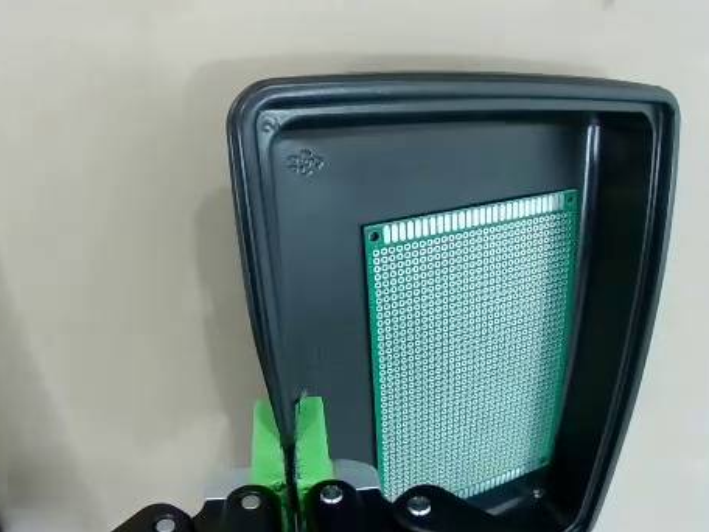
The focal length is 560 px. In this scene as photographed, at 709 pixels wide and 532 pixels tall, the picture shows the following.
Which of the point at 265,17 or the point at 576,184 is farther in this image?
the point at 576,184

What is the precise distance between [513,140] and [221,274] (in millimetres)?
95

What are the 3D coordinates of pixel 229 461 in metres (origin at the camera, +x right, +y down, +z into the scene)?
(-0.043, 0.068, 0.184)

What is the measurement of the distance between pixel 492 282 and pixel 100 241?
4.63 inches

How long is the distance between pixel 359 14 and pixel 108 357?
124mm

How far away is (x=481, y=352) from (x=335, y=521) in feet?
0.320

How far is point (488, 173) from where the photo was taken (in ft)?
0.530

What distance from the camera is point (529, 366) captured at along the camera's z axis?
19.1 cm

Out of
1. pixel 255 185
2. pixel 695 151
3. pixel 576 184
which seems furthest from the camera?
pixel 695 151

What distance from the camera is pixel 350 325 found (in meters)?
0.159

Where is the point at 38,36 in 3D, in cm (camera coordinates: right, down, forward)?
(-8.1, -6.0, 12.1)

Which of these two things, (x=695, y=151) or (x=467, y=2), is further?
(x=695, y=151)

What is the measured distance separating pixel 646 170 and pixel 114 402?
183 mm

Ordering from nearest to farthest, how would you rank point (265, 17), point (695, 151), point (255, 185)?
1. point (255, 185)
2. point (265, 17)
3. point (695, 151)

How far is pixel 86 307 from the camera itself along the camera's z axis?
0.493 feet

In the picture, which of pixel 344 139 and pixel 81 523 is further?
pixel 81 523

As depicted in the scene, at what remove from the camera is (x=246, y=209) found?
113 mm

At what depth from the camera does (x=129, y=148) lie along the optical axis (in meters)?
0.139

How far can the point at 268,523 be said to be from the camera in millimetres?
96

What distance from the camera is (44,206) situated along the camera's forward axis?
13.7 cm

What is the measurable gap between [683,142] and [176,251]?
0.632 ft

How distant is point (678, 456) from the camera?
0.274 meters

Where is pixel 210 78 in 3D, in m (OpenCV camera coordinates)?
(-0.037, -0.050, 0.140)
